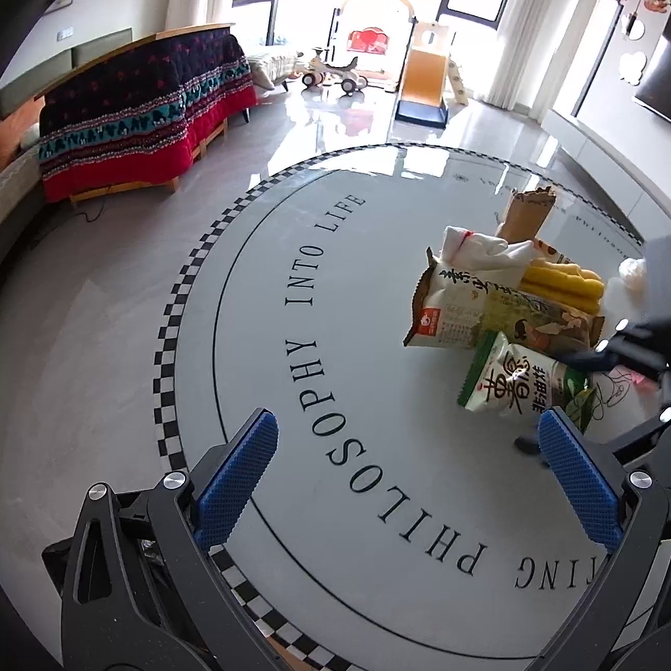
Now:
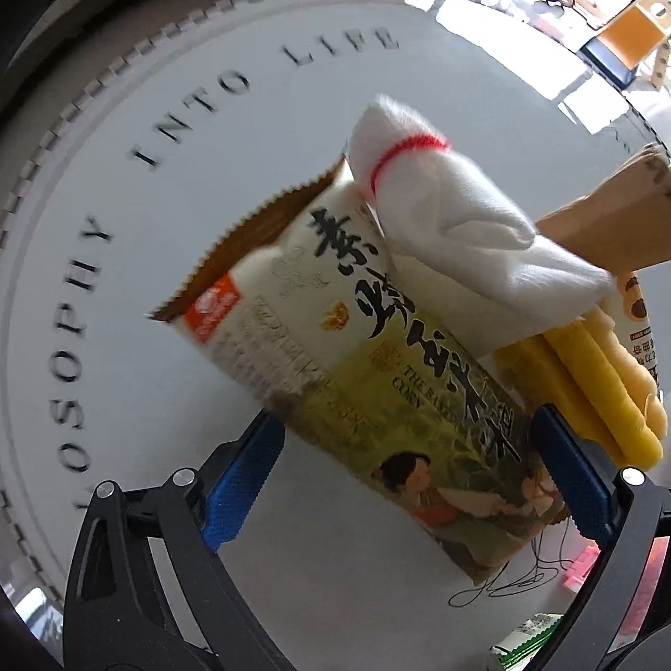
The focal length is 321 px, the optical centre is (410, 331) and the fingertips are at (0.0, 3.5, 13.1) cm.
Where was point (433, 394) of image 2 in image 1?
[513, 299]
